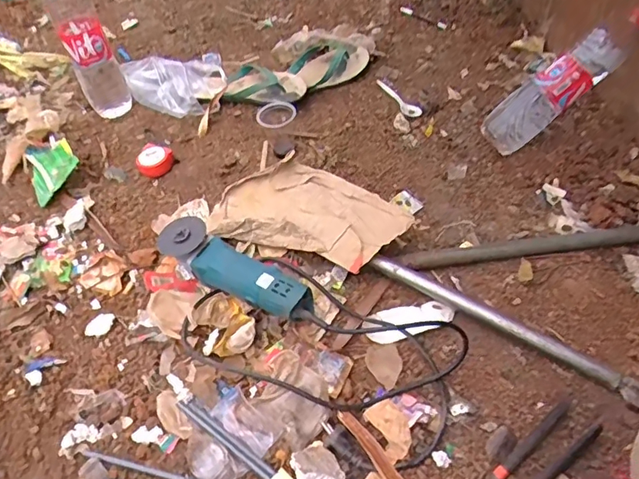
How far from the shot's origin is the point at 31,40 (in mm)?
1337

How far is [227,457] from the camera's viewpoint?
60.7 cm

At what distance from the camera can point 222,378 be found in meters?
0.684

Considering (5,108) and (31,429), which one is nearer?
(31,429)

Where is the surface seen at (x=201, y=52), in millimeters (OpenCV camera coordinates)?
(-291, -461, 1249)

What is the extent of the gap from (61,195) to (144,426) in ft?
1.651

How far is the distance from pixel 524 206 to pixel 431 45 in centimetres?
52.7

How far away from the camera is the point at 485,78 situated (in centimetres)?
109.9

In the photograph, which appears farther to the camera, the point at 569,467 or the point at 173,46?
the point at 173,46

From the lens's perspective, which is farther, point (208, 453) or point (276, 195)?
point (276, 195)

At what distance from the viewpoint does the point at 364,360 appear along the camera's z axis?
694 mm

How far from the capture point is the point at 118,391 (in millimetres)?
665

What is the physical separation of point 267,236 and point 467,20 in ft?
2.706

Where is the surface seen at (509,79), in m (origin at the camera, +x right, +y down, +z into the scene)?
(0.407, -0.344, 1.087)

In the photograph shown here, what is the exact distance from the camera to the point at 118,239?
2.843 feet

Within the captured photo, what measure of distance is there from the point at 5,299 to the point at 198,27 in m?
0.874

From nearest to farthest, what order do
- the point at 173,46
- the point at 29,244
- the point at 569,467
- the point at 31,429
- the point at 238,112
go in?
the point at 569,467 < the point at 31,429 < the point at 29,244 < the point at 238,112 < the point at 173,46

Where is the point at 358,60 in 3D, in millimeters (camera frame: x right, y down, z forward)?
(88, -402, 1134)

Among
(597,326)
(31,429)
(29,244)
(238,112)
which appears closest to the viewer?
(31,429)

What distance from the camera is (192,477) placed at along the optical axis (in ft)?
1.975

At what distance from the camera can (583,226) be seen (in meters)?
0.830

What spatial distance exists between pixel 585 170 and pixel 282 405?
2.222 feet

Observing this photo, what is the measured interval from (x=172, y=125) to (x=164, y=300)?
455 millimetres
